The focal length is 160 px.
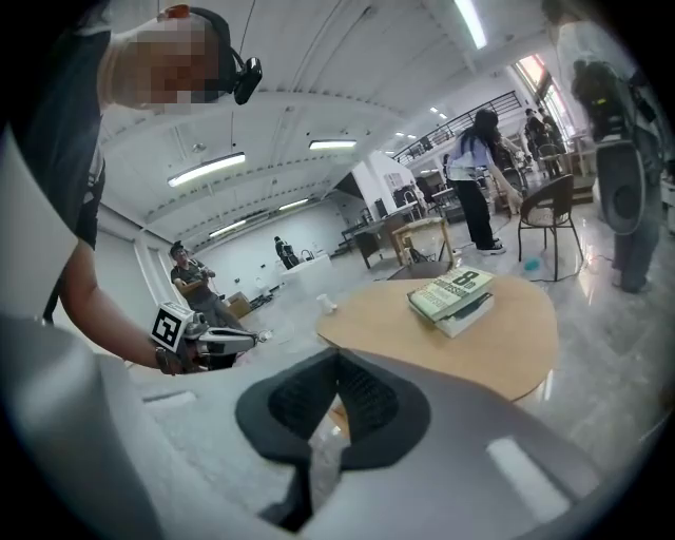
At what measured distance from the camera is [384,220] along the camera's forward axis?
7.207 ft

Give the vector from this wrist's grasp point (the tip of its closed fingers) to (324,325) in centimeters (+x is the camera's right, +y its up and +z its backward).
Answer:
(-6.5, -23.4, -69.1)

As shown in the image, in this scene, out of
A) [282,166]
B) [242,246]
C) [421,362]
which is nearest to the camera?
[421,362]

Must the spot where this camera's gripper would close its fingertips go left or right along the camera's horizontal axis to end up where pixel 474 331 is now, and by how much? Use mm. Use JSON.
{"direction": "right", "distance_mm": 372}

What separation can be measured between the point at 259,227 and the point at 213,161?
3.118m

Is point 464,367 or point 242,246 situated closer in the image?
point 464,367

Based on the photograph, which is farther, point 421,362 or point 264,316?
point 264,316

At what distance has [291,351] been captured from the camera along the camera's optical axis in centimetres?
151.2

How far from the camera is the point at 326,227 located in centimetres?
510.9

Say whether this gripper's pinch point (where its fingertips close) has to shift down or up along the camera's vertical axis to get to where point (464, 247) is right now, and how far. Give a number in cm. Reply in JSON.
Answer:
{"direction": "up", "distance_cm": 36.1}

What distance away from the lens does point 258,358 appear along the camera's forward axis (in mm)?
1637

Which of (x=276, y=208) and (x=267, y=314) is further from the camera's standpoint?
(x=276, y=208)

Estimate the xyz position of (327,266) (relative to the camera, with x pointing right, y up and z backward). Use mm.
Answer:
(-213, 72, -3154)

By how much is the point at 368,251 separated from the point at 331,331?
7.754 feet

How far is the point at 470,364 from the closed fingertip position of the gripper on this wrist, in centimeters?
38.3

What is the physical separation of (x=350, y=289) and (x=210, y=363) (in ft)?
7.364

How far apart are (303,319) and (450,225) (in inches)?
144.05

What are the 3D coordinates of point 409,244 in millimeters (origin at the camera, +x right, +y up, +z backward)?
(1165, 420, -2456)

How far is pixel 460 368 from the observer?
27.5cm

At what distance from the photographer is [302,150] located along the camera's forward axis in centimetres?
301.5

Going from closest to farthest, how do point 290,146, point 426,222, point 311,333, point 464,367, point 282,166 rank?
point 464,367
point 426,222
point 311,333
point 290,146
point 282,166

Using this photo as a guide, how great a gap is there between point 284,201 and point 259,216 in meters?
0.903

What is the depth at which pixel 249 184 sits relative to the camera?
3251 millimetres

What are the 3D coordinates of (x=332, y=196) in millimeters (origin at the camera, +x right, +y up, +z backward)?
(-189, 2550, -5264)

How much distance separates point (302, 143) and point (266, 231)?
2864mm

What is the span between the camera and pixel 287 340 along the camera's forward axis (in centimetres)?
179.4

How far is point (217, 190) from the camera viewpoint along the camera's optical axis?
100.53 inches
